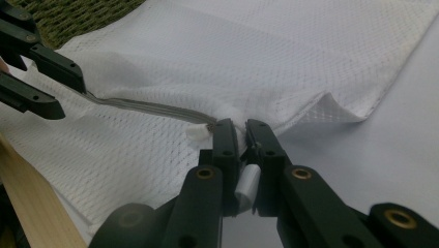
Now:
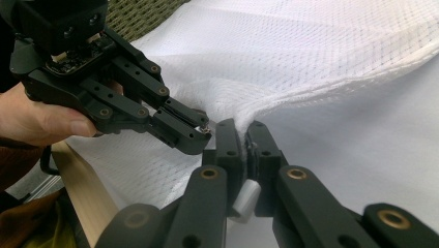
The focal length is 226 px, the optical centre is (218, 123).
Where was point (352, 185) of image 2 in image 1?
hidden
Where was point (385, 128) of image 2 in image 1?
[332, 149]
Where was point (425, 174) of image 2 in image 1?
[358, 193]
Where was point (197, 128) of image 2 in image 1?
moved
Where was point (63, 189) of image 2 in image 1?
[2, 187]
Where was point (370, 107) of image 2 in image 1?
[322, 129]
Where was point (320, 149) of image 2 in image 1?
hidden
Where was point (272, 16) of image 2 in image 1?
[243, 24]
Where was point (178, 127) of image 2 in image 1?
moved
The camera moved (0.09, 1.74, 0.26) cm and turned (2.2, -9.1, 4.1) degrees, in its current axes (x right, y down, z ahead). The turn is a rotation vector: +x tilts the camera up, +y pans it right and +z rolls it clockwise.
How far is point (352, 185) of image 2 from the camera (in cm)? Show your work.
Match in image 1: hidden, so can't triangulate
Depth ≈ 15.2 cm
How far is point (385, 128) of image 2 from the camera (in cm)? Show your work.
Match in image 1: (332, 149)
Lens distortion: small
Corrected for the turn = (332, 149) rotated by (-2.2, 9.1, -4.1) degrees = (384, 150)
Disparity in y = 150 - 128 = 22 px
Pixels from centre = 150 - 123 = 27 px
Depth = (focal length · move down - pixels from centre · move ahead) / disparity = (226 · 1.74 - 27 · 0.26) / 22 = (393.24 - 7.02) / 22 = 386.22 / 22 = 17.6 cm
